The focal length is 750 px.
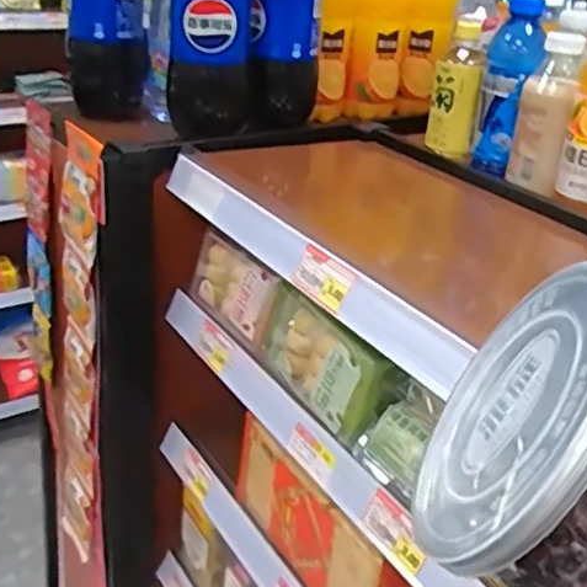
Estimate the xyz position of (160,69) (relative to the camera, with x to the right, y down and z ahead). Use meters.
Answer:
(-0.178, -0.299, 0.980)

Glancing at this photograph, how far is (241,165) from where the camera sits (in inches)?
37.39

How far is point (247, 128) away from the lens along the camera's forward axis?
974mm

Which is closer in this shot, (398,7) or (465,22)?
(465,22)

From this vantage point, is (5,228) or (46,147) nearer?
(46,147)

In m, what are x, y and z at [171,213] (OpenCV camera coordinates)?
(-0.150, -0.099, 0.920)

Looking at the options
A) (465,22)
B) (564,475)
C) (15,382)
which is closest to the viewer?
(564,475)

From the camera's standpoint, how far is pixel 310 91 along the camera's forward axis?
39.24 inches

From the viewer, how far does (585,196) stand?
757mm

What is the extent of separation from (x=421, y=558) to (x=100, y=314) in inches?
19.07

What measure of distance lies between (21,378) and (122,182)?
1710 millimetres

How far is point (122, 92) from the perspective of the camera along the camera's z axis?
3.369ft

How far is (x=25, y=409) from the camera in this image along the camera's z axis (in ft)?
7.751

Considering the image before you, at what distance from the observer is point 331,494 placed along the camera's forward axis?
0.684 m

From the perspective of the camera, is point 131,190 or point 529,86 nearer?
point 529,86

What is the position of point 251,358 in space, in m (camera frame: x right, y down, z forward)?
(-0.044, 0.068, 0.794)

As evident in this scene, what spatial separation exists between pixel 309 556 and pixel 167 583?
400mm

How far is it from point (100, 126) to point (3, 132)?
1.116 meters

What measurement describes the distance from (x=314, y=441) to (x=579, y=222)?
373 millimetres

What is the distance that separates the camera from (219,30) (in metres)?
0.862

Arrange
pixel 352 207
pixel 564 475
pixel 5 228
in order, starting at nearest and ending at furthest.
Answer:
pixel 564 475 < pixel 352 207 < pixel 5 228

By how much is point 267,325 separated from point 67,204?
1.023 ft

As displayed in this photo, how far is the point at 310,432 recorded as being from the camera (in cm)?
70.7
